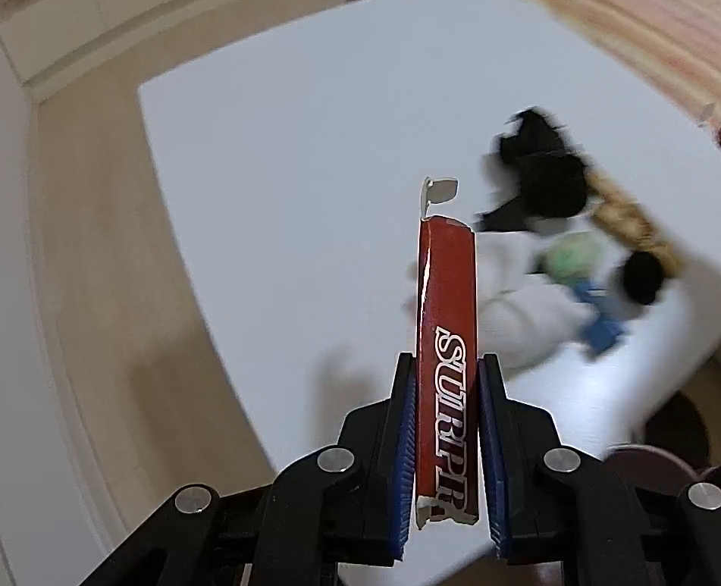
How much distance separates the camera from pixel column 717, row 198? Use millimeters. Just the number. 226
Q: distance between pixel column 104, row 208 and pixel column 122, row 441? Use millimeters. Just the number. 537
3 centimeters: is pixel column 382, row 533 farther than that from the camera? Yes
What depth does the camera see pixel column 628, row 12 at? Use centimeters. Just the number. 48.9
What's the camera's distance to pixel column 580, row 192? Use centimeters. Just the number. 21.0
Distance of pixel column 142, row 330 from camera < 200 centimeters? Yes
